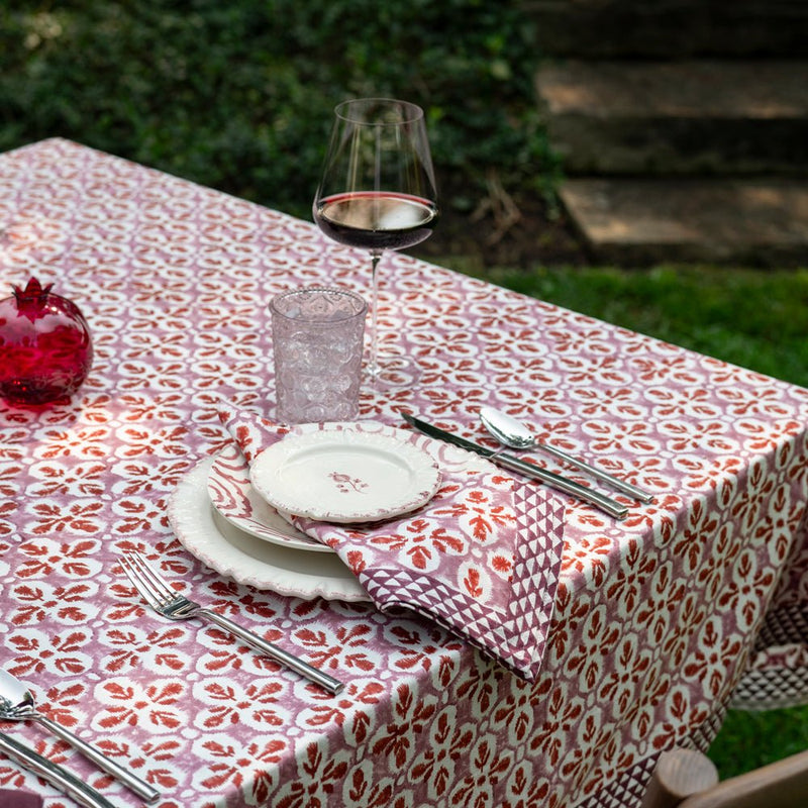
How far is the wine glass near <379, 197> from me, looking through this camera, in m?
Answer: approximately 1.57 m
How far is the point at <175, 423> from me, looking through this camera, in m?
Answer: approximately 1.56 m
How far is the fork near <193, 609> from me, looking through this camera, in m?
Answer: approximately 1.29 m
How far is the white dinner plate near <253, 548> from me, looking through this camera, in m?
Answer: approximately 1.33 m
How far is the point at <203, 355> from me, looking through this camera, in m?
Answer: approximately 1.69 m
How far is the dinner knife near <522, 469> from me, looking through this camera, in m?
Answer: approximately 1.48 m
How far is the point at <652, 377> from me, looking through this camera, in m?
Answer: approximately 1.66 m
